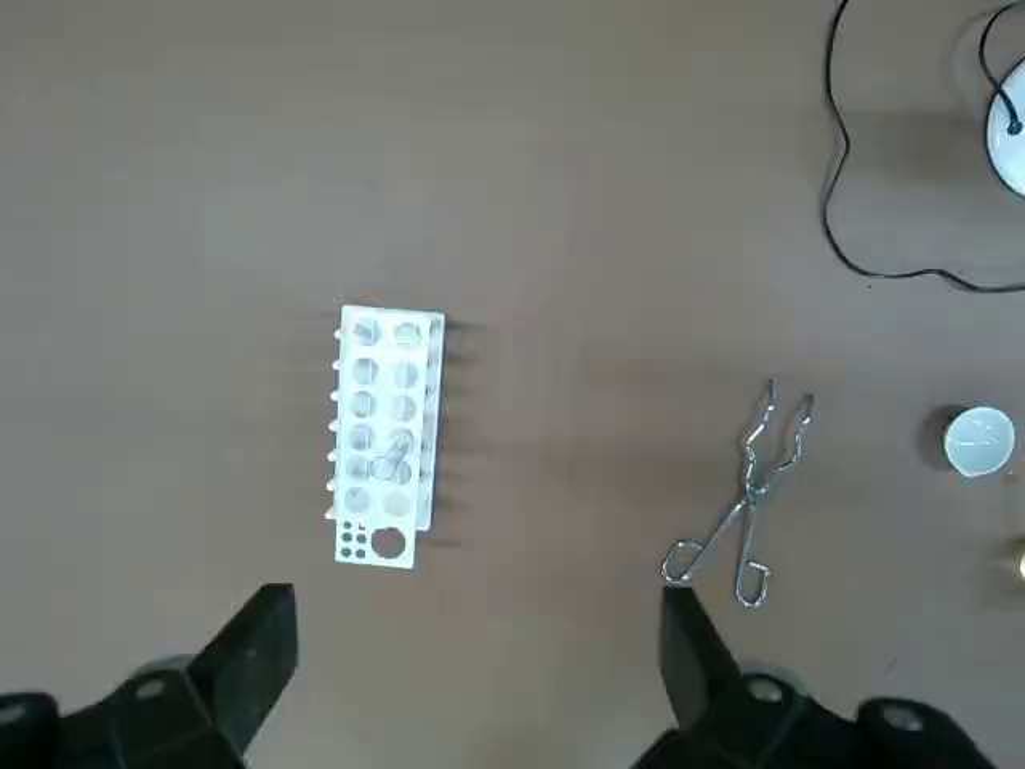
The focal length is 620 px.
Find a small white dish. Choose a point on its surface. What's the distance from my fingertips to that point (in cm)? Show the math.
Where the fingertips would meet: pixel (482, 595), depth ~ 15.6 cm
Small white dish: pixel (980, 436), depth ~ 59.2 cm
Ahead = object depth - fingertip depth = 59.2 - 15.6 = 43.6 cm
Right of the fingertips ~ 45.6 cm
Down from the fingertips ~ -0.9 cm
Straight-line distance = sqrt(ahead**2 + right**2 + down**2) = sqrt(43.6**2 + 45.6**2 + (-0.9)**2) = 63.1 cm
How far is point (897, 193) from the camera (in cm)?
57.7
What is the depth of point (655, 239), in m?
0.590
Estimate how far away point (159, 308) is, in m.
0.611
